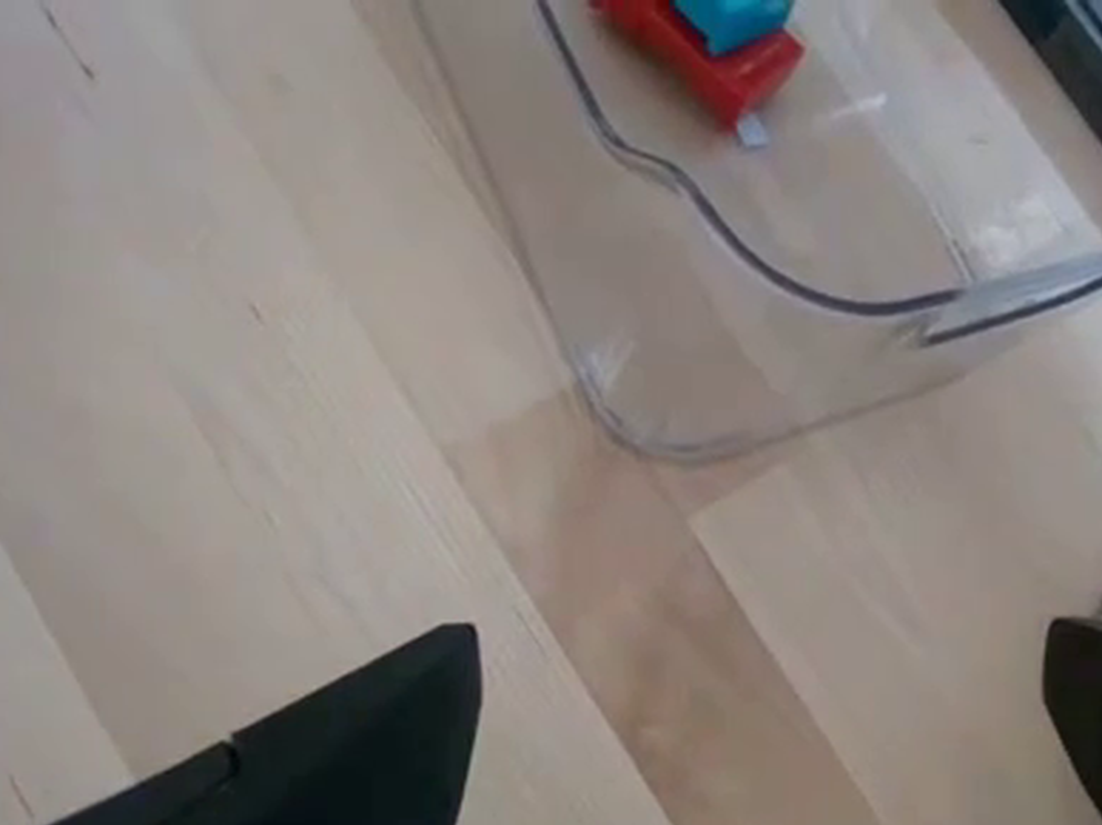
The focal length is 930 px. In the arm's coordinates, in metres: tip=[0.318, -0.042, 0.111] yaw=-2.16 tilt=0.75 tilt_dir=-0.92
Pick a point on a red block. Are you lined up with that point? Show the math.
Red block: pixel (707, 52)
Going straight down, the gripper lands at: (575, 752)
Error right in the image ≈ 0.026 m
Error up in the image ≈ 0.204 m
Image right, in the arm's axes = (cos(yaw), sin(yaw)) = (cos(-2.16), sin(-2.16)) = (-0.556, -0.831)
Image up, in the arm's axes = (-sin(yaw), cos(yaw)) = (0.831, -0.556)
Move = error right * image right + error up * image up = 0.026 * (-0.556, -0.831) + 0.204 * (0.831, -0.556) = (0.155, -0.135) m
New position = tip + move = (0.318, -0.042) + (0.155, -0.135) = (0.473, -0.177) m
Distance to move = sqrt(0.155^2 + (-0.135)^2) = 0.206 m
Lined up (within 0.02 m)? 0.206 >= 0.02, so no
